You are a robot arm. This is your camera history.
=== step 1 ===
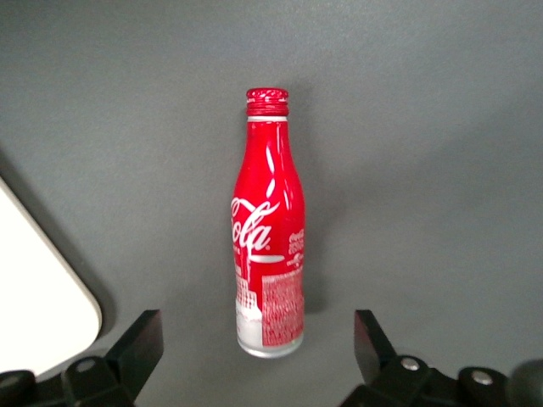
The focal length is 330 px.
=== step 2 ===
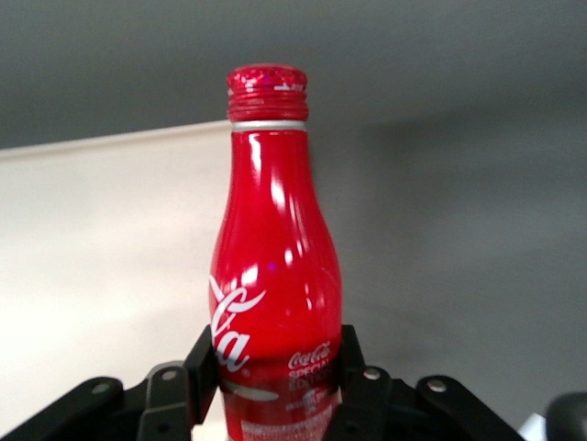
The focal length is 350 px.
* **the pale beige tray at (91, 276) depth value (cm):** 26.6
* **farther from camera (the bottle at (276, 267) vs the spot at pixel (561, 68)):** spot at pixel (561, 68)
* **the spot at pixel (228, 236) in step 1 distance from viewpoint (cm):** 26.4
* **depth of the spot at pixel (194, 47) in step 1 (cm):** 23.3
